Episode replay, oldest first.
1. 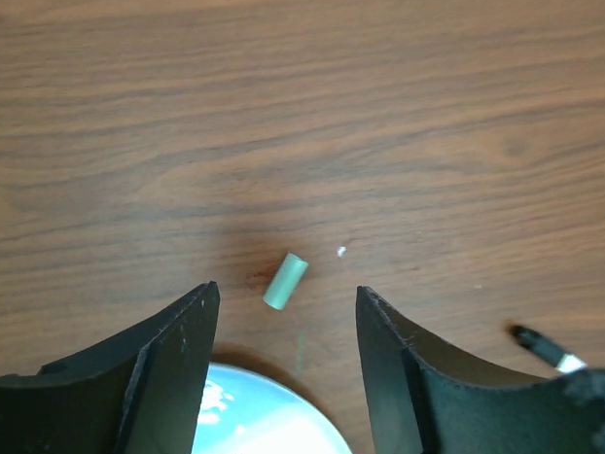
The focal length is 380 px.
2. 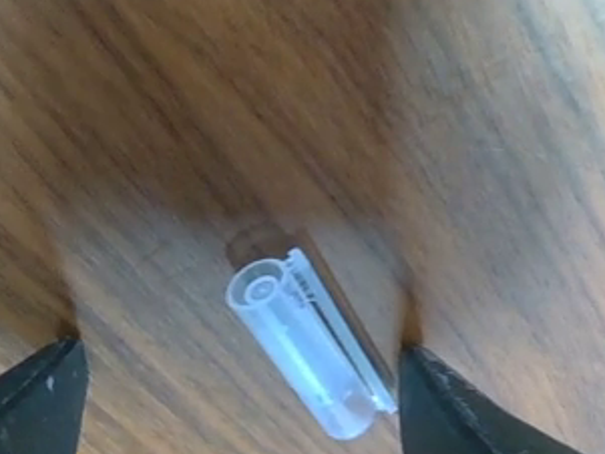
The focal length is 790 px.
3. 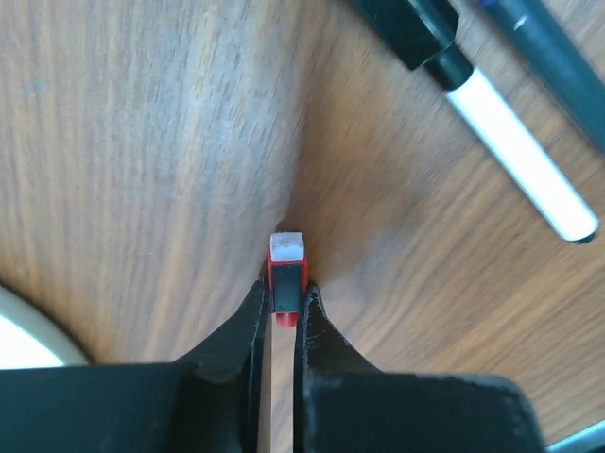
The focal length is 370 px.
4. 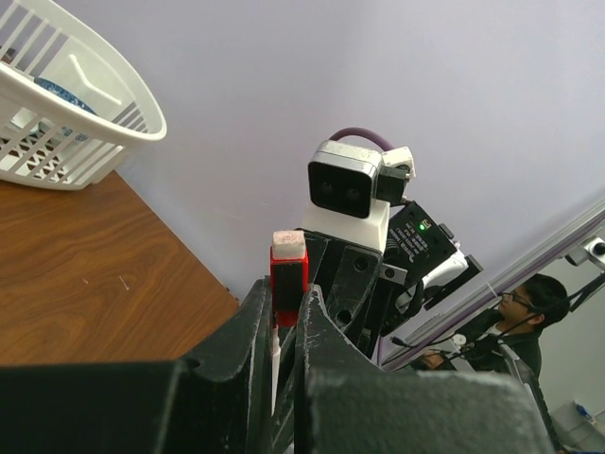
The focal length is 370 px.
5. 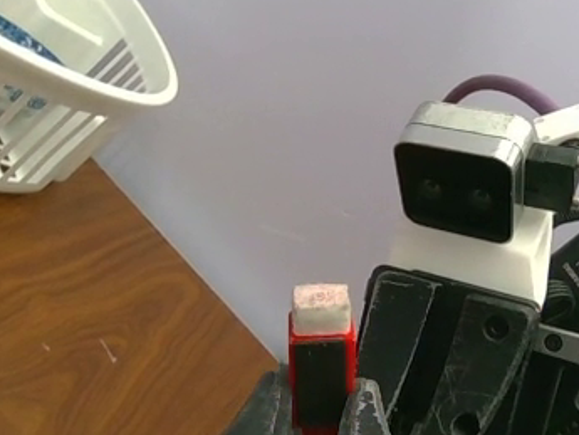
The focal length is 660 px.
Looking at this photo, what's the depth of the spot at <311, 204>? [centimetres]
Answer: 81.3cm
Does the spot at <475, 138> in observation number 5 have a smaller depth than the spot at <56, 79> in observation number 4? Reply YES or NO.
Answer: YES
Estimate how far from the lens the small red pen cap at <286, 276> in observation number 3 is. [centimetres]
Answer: 12.6cm
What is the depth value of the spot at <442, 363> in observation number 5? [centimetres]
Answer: 21.0cm
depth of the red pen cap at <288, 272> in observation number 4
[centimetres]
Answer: 13.5cm
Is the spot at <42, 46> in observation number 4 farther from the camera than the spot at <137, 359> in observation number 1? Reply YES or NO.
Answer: YES
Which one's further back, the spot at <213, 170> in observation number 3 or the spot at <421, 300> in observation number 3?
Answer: The spot at <421, 300> in observation number 3
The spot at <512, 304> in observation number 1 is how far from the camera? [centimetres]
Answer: 22.9cm
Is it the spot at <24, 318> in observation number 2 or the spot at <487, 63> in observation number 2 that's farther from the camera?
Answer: The spot at <24, 318> in observation number 2
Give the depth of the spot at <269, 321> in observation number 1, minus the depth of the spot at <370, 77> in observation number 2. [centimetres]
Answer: 10.2cm
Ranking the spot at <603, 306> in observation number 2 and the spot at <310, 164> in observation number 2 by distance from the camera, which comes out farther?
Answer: The spot at <603, 306> in observation number 2
